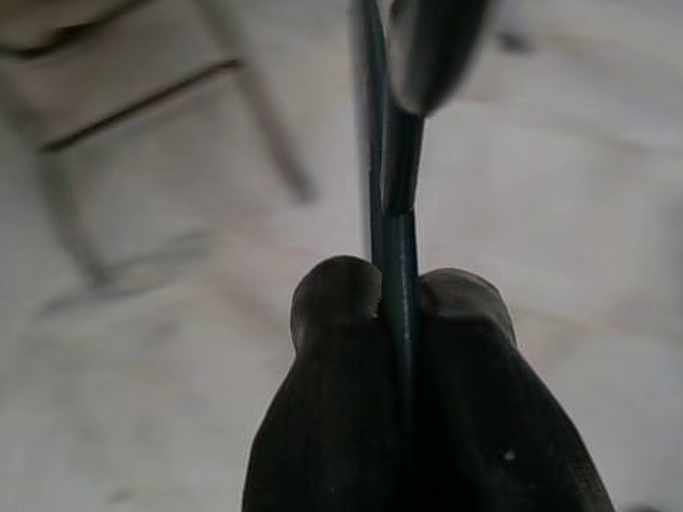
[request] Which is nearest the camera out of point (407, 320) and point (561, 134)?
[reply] Point (407, 320)
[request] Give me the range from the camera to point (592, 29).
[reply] 81.3 cm
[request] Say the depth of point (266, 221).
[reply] 87.0 cm
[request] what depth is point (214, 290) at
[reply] 87.0 cm
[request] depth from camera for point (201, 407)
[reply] 82.0 cm
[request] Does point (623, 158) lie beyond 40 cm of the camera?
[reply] Yes
